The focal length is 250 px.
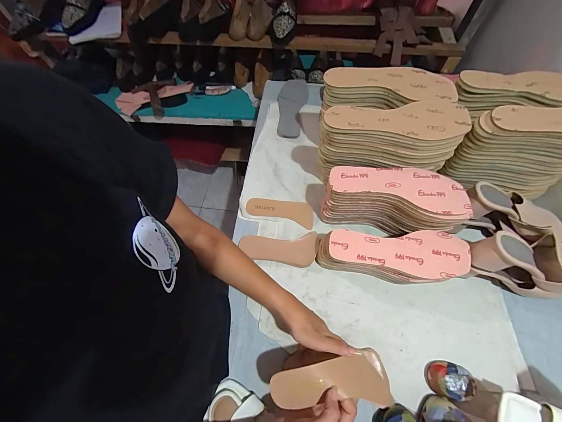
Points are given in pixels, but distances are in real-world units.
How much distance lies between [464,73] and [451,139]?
0.16 meters

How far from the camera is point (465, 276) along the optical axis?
49.1cm

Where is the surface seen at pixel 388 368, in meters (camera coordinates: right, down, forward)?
(0.185, 0.270, 0.425)

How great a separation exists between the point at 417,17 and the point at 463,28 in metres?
0.15

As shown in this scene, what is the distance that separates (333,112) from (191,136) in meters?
1.01

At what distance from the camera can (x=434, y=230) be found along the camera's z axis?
455 millimetres

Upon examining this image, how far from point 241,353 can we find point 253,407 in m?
0.08

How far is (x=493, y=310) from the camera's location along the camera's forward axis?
468 mm

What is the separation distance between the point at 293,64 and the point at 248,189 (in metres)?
0.69

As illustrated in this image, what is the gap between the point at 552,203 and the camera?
53.7cm

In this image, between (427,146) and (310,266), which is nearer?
(427,146)

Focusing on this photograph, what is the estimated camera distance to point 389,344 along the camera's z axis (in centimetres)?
44.4

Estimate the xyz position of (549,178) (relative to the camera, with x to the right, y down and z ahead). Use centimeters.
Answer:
(53.0, -6.4, 49.0)

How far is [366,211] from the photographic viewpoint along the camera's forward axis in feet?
1.62

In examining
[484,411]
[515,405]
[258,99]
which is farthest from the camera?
[258,99]

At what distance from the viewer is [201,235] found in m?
0.36

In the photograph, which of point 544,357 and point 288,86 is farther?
point 288,86

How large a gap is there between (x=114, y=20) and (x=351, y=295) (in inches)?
44.69

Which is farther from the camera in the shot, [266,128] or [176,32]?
[176,32]

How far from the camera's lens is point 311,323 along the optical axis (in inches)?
14.34

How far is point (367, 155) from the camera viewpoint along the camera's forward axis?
0.47 m

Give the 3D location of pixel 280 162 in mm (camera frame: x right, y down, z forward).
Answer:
(-1, -125, 635)

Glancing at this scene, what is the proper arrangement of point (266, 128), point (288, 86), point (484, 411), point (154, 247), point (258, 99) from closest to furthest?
point (154, 247) → point (484, 411) → point (266, 128) → point (288, 86) → point (258, 99)
